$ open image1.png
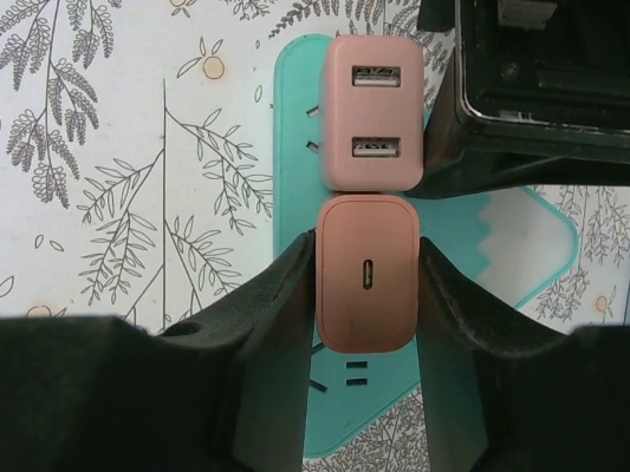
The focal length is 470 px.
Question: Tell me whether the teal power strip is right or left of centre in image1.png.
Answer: right

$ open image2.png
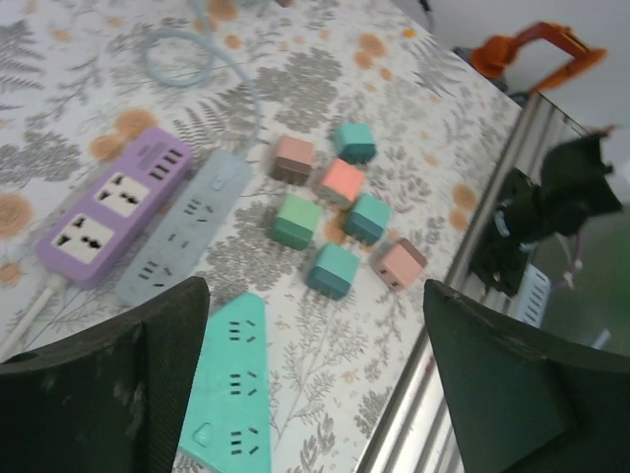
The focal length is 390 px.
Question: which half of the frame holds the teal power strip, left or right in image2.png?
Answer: left

